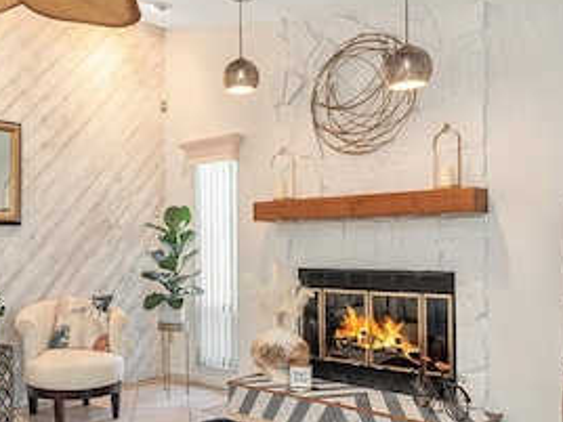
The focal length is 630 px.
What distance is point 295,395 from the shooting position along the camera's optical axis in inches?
159

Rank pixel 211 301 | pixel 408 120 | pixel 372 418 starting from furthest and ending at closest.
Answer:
pixel 211 301
pixel 408 120
pixel 372 418

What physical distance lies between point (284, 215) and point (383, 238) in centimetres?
70

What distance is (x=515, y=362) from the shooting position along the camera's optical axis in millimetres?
3975

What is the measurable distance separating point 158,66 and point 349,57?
1.81 meters

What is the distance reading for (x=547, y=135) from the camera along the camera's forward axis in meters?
3.93

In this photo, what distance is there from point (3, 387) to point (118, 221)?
6.05ft

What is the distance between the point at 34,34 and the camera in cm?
451

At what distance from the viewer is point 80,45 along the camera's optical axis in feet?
15.9

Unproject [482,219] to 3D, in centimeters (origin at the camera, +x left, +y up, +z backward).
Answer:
(-116, -6, -414)

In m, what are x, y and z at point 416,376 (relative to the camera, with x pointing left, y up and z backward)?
(-0.84, -1.08, -4.28)

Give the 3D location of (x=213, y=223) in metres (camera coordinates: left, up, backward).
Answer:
(0.61, -0.11, -5.41)

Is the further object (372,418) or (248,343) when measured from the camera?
(248,343)

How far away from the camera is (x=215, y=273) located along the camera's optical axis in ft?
17.7

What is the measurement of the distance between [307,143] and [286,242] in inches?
29.7

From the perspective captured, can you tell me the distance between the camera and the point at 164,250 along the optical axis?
529cm

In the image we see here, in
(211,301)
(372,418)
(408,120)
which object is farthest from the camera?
(211,301)

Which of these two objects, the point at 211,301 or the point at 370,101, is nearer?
the point at 370,101

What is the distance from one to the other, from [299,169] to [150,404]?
209 cm

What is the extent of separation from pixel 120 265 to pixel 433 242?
2426 mm

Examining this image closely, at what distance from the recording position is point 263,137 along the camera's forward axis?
16.6 feet

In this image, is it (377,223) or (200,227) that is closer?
(377,223)

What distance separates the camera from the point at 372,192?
4.54m
